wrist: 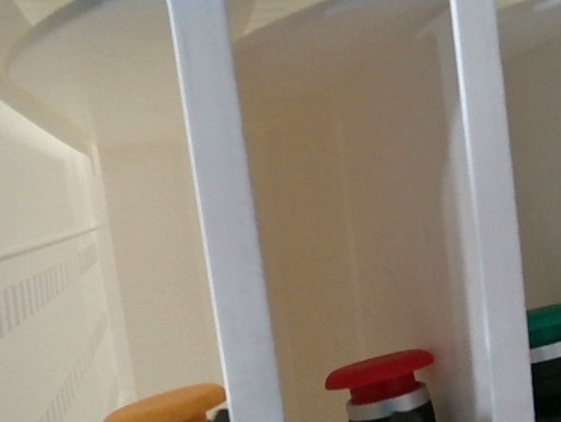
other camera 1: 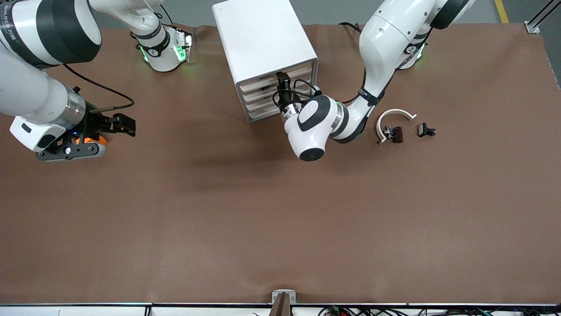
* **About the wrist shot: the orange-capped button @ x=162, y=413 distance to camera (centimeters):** 17.5
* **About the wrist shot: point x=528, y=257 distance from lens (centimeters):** 23.9
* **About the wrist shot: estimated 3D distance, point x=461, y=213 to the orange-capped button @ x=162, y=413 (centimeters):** 10.4
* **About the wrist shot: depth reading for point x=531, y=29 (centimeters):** 19.2
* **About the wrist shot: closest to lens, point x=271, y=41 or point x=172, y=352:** point x=271, y=41
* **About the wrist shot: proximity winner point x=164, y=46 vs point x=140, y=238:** point x=164, y=46
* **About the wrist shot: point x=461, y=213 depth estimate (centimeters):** 15.0
